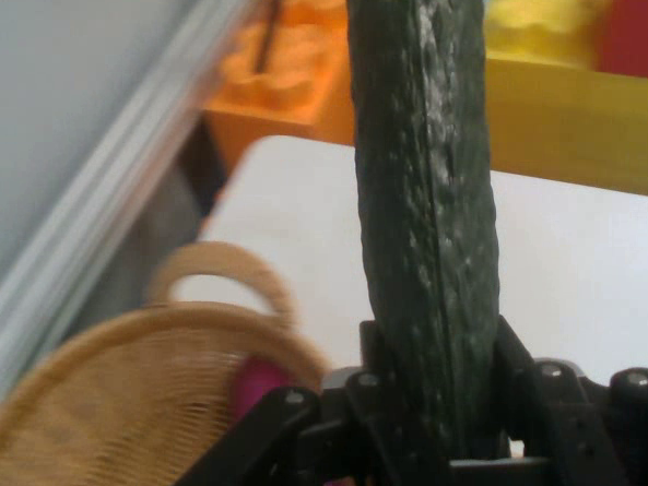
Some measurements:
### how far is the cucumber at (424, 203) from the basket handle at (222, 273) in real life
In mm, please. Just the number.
404

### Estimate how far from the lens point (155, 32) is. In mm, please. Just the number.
740

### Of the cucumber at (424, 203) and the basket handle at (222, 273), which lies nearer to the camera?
cucumber

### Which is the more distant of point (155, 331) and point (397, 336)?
point (155, 331)

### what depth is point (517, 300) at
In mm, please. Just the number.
513

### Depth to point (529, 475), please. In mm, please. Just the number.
110

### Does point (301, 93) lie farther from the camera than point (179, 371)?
yes

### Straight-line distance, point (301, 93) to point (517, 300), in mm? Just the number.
435

